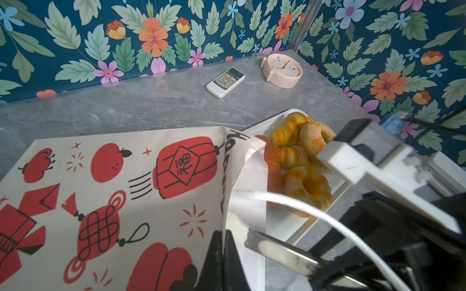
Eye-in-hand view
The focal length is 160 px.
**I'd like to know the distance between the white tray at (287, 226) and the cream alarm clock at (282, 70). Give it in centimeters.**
roughly 44.0 centimeters

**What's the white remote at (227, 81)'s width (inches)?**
roughly 2.2 inches

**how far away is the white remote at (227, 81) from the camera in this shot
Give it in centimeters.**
The depth is 46.1 centimeters.

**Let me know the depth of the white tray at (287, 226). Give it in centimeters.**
Estimated at 29.6 centimeters.

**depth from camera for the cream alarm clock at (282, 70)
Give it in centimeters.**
Roughly 52.3 centimeters.

